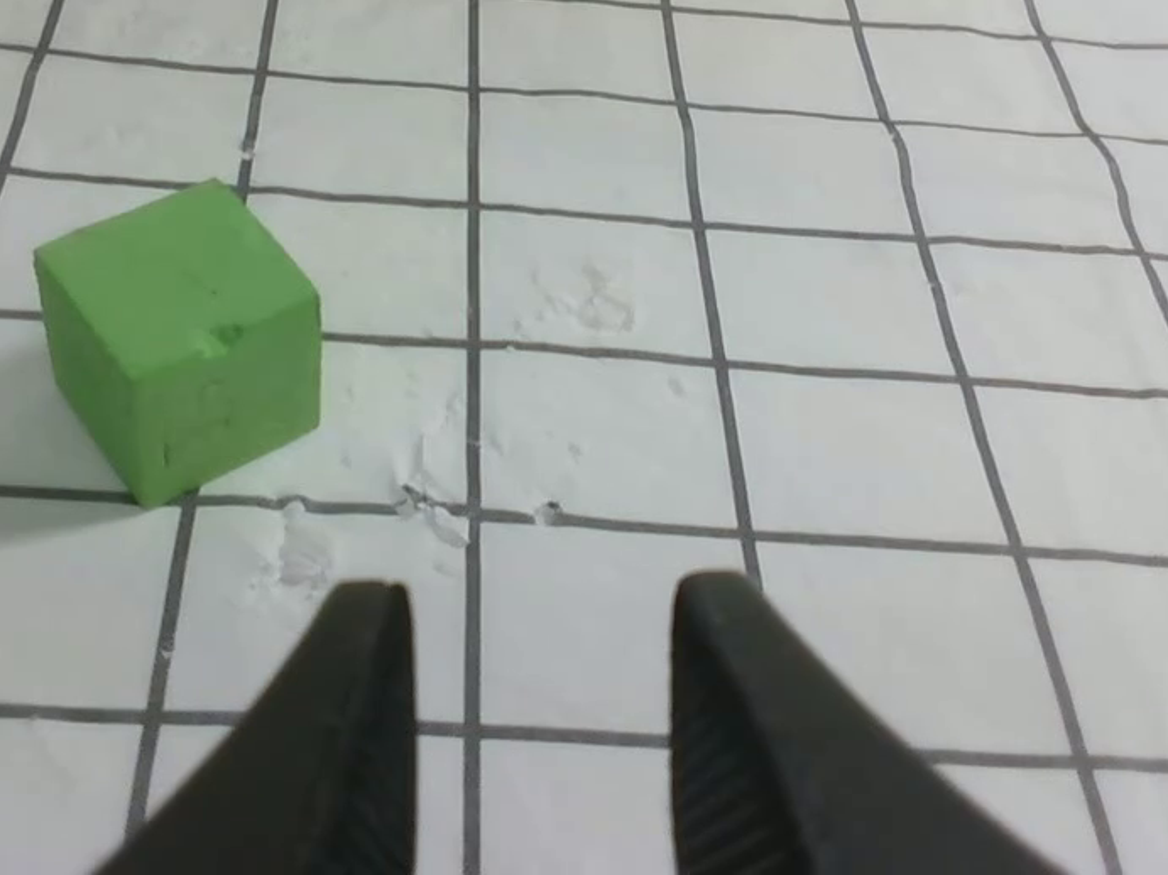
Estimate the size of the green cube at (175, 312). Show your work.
Real span ~ 4.7 cm
Opposite edges: (129, 210), (243, 465)
Span in the image = sqrt((243 - 129)**2 + (465 - 210)**2) = 279 px
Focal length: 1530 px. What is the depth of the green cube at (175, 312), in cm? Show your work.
Distance = focal length * real span / span in the image = 1530 * 4.7 / 279 = 25.8 cm
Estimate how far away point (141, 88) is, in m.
0.335
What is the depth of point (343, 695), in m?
0.095
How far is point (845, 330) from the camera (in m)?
0.300
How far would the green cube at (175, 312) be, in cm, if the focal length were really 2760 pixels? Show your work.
Distance = focal length * real span / span in the image = 2760 * 4.7 / 279 = 46.5 cm
